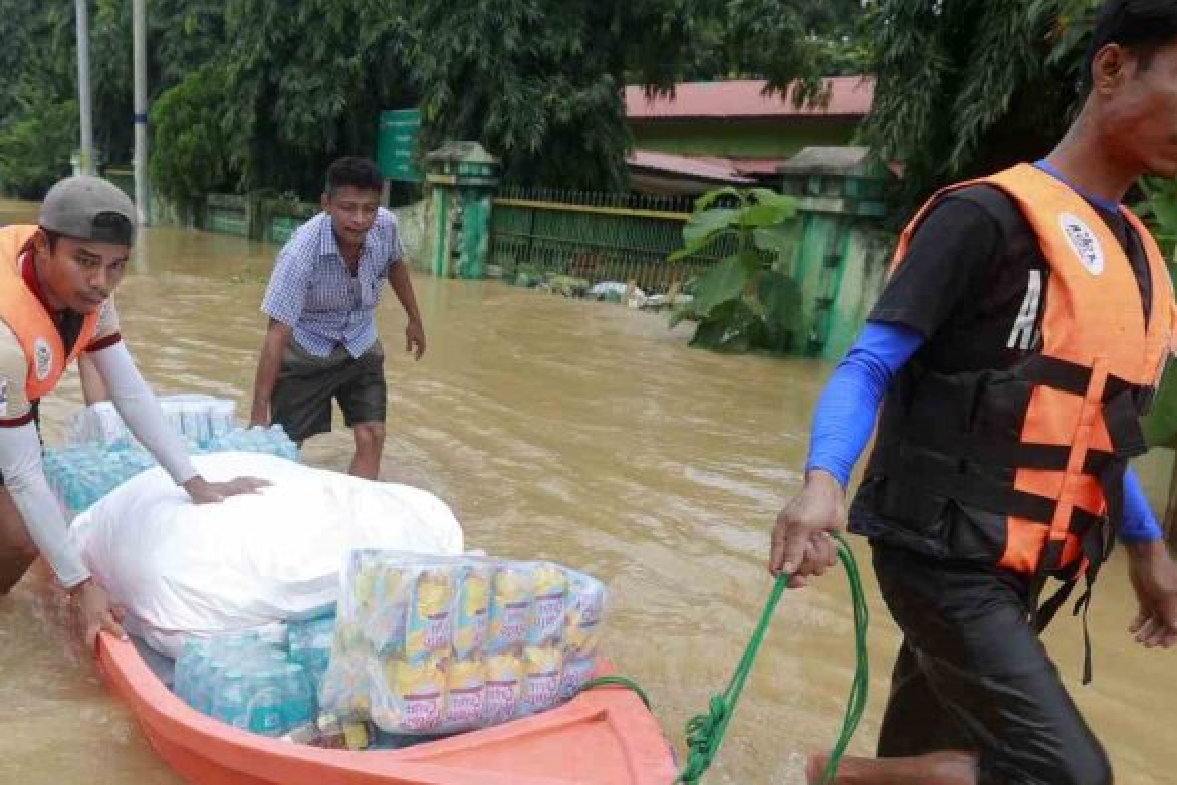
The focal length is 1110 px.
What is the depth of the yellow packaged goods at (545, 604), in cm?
241.4
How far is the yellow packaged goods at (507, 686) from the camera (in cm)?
236.9
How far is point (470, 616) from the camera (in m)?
2.326
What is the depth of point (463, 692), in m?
2.332
